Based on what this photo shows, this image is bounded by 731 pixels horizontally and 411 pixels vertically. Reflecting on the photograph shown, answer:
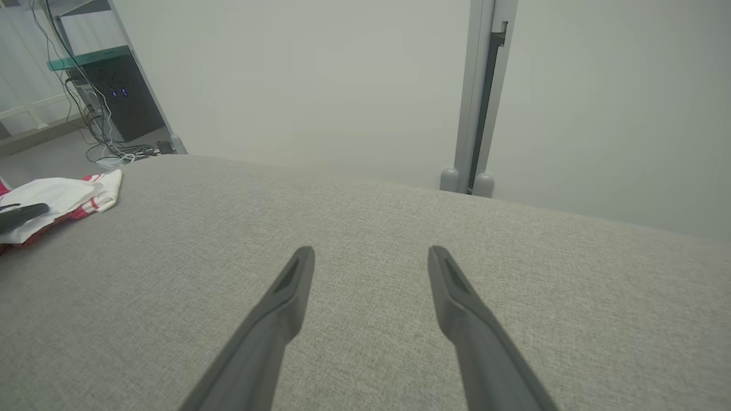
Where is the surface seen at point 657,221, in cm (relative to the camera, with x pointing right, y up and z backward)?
(52.3, 1.5, -48.1)

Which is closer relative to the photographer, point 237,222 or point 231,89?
point 237,222

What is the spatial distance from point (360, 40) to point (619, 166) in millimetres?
520

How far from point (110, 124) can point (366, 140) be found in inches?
77.55

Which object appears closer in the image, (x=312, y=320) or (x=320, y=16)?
(x=312, y=320)

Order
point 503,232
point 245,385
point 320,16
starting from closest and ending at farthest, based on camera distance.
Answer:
point 245,385
point 503,232
point 320,16

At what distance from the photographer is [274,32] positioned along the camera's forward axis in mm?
608

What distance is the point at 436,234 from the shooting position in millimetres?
247

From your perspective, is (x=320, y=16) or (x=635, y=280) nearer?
(x=635, y=280)

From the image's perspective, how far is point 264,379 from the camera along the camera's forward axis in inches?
2.52

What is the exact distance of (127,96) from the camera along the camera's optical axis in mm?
1764

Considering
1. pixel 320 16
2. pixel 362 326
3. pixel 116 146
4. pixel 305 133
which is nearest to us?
pixel 362 326

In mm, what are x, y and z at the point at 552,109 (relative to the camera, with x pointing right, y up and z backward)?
(317, 202, -466)

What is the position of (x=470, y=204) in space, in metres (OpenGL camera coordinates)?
(0.111, 0.027, -0.295)

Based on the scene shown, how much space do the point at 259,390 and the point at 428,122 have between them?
1.961 ft

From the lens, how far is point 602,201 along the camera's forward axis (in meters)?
0.511

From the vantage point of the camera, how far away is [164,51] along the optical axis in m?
0.782

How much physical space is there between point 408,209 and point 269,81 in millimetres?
601

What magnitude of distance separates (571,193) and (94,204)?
748 millimetres

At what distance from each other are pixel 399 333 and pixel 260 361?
0.119 meters

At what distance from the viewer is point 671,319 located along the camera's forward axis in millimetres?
166

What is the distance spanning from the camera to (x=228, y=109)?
811mm

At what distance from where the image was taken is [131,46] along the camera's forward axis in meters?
0.817
